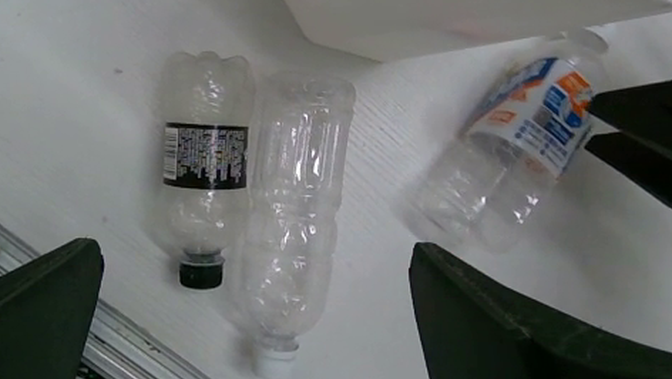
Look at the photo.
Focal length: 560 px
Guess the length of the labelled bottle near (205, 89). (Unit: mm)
~157 millimeters
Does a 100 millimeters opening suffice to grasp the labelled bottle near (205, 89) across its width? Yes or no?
yes
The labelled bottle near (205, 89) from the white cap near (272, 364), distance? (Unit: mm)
~191 millimeters
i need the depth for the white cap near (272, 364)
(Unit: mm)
~386 millimeters
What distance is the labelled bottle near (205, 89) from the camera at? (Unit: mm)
~352 millimeters
